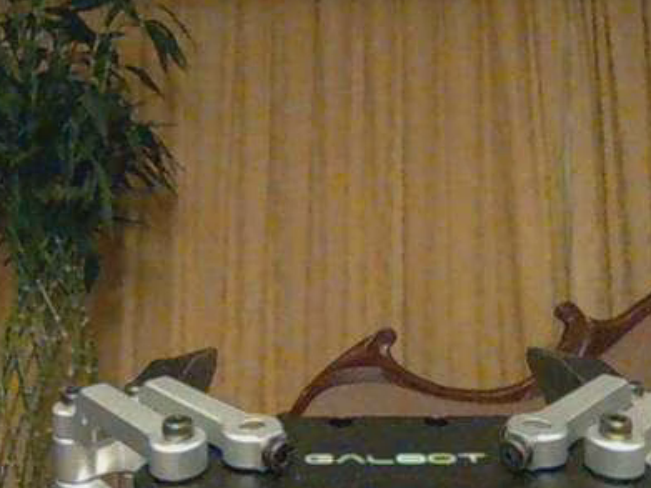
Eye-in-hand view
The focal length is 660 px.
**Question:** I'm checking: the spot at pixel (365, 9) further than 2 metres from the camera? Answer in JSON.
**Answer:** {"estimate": true}

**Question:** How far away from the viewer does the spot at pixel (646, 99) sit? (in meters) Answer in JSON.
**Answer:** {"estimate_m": 2.50}

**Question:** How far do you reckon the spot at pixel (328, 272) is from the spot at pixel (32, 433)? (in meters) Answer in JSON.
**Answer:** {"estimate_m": 1.16}

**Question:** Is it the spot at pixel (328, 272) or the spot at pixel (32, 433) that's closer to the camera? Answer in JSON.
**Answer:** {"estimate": "spot at pixel (32, 433)"}

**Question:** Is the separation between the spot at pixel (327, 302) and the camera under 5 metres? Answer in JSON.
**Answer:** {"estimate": true}

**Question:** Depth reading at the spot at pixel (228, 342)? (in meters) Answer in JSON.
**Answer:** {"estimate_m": 2.55}

